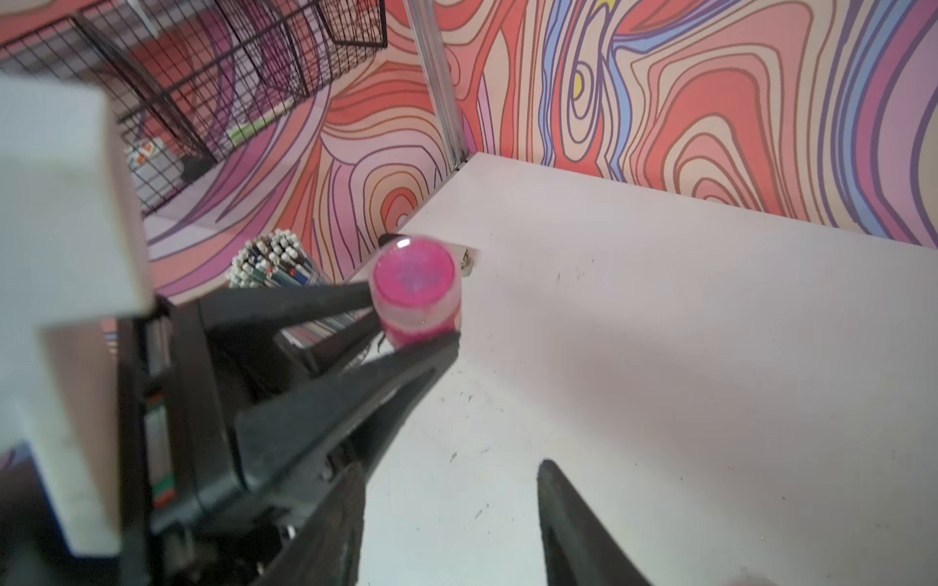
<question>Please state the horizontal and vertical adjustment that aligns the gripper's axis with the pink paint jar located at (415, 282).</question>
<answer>14 mm left, 39 mm up.</answer>
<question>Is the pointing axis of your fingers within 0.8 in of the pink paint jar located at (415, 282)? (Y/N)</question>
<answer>N.</answer>
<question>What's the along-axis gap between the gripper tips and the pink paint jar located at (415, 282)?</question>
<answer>42 mm.</answer>
